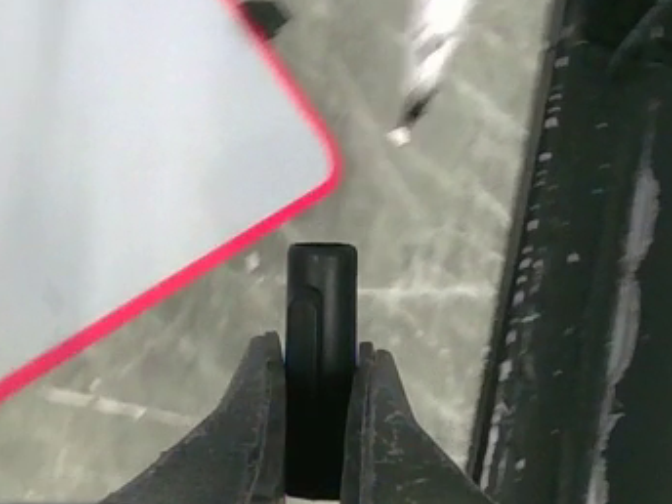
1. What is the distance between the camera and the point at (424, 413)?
About 443 mm.
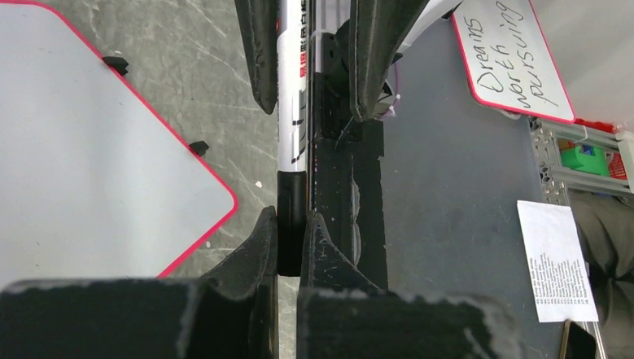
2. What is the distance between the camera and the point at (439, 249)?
About 577 mm.
